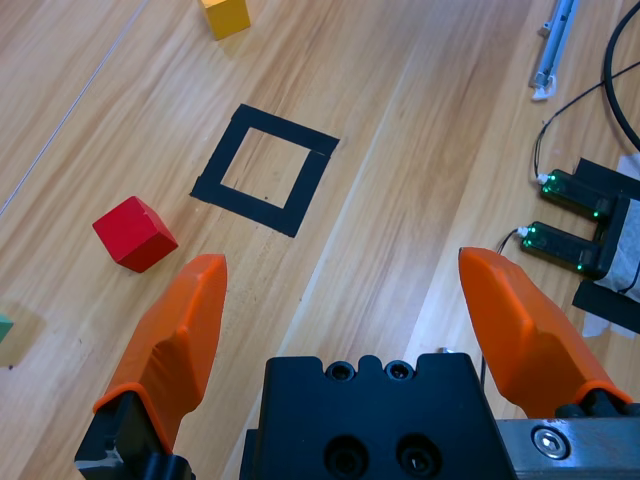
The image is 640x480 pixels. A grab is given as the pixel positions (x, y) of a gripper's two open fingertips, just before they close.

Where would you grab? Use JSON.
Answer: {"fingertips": [[111, 261], [175, 216]]}

